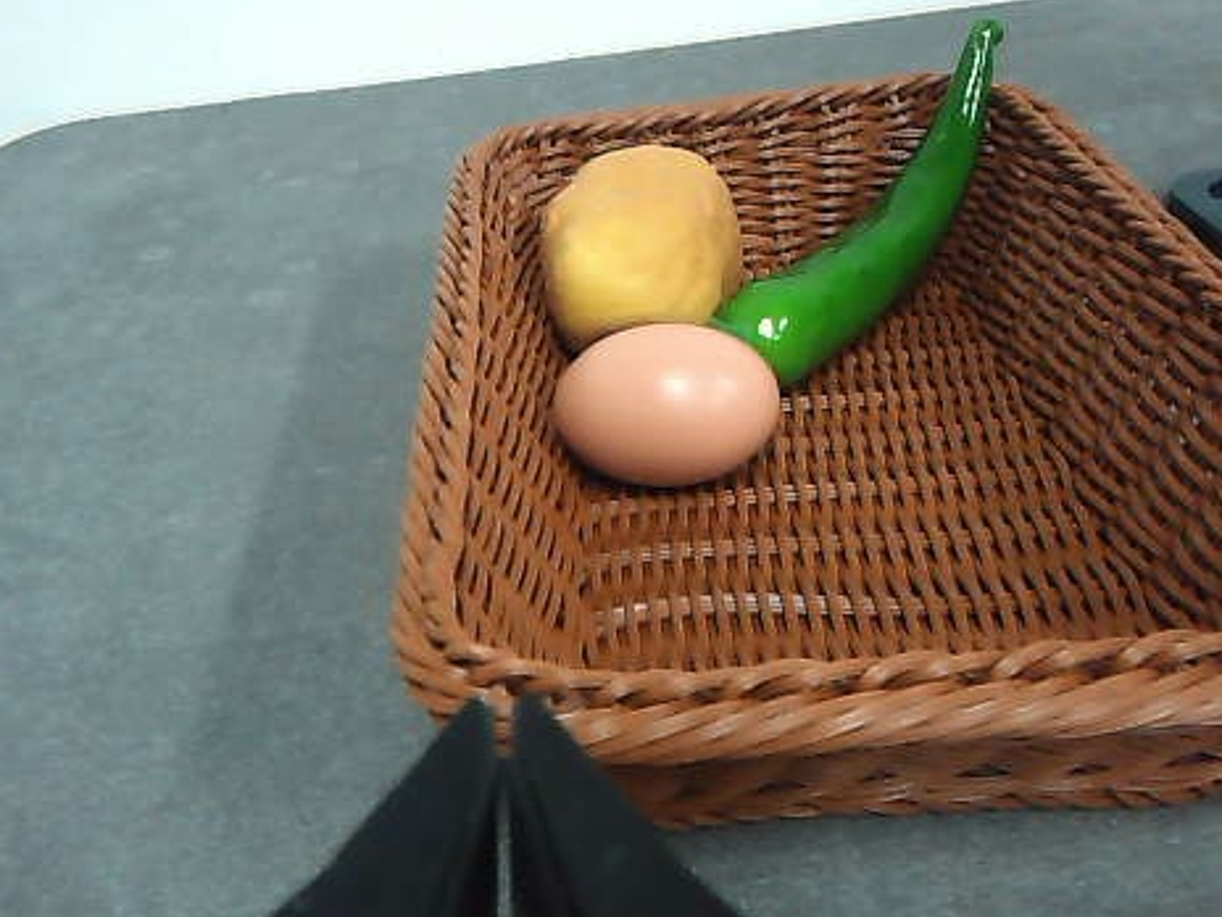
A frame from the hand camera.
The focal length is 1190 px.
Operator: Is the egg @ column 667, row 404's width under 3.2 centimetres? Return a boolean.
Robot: False
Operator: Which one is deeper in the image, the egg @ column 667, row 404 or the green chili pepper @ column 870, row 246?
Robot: The green chili pepper is further.
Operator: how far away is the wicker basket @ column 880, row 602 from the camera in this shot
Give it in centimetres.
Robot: It's about 28.7 centimetres away.
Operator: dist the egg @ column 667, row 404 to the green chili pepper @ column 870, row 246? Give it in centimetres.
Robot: Just about 10.8 centimetres.
